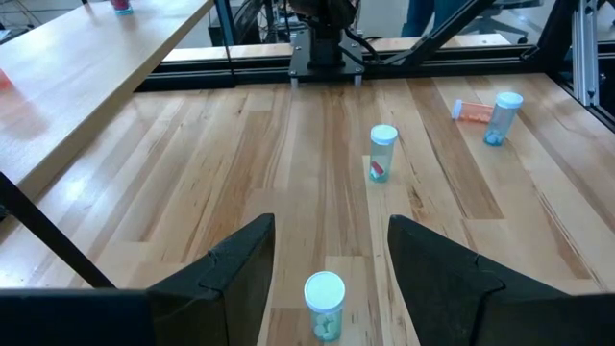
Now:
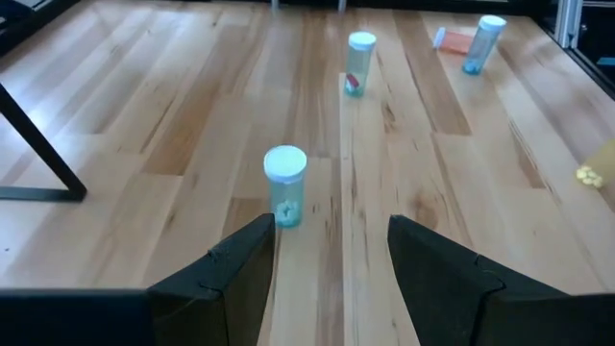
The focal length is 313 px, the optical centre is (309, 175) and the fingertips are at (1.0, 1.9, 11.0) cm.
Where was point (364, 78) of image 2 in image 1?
[388, 163]
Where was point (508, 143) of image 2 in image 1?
[543, 225]
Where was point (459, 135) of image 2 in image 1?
[490, 219]
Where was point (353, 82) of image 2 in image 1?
[377, 169]
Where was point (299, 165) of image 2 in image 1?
[337, 295]
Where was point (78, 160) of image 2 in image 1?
[126, 274]
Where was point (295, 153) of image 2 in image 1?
[331, 278]
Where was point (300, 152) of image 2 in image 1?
[336, 276]
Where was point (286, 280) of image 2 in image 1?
out of view
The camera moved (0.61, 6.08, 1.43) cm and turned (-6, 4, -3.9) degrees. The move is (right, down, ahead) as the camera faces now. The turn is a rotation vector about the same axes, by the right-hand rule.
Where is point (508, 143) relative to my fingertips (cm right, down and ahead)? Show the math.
In image 1: (543, 225)
Lens distortion: small
With the camera's turn undone = (543, 225) rotated by (6, -4, 3.9) degrees = (505, 204)
Shift in y = 204 - 143 = 61 px
Pixels from centre = 204 - 175 = 29 px
Depth = (focal length * move down - pixels from centre * move ahead) / shift = (313 * 6.08 - 29 * 1.43) / 61 = (1903.04 - 41.47) / 61 = 1861.57 / 61 = 30.5 cm
Right of the camera ≈ 19.7 cm
Down from the camera ≈ -3.2 cm
Offset = (right, down, depth) - fingertips = (19.7, -3.2, 30.5) - (1.0, 1.9, 11.0) = (18.7, -5.1, 19.5) cm
Is that point where the fingertips would close? no
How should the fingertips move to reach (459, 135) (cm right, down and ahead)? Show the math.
In image 1: (490, 219)
Lens distortion: small
With the camera's turn undone = (490, 219) rotated by (6, -4, 3.9) degrees = (458, 196)
Shift in y = 196 - 135 = 61 px
Pixels from centre = 196 - 175 = 21 px
Depth = (focal length * move down - pixels from centre * move ahead) / shift = (313 * 6.08 - 21 * 1.43) / 61 = (1903.04 - 30.03) / 61 = 1873.01 / 61 = 30.7 cm
Right of the camera ≈ 14.9 cm
Down from the camera ≈ -3.9 cm
Offset = (right, down, depth) - fingertips = (14.9, -3.9, 30.7) - (1.0, 1.9, 11.0) = (13.9, -5.8, 19.7) cm
Is that point where the fingertips would close? no
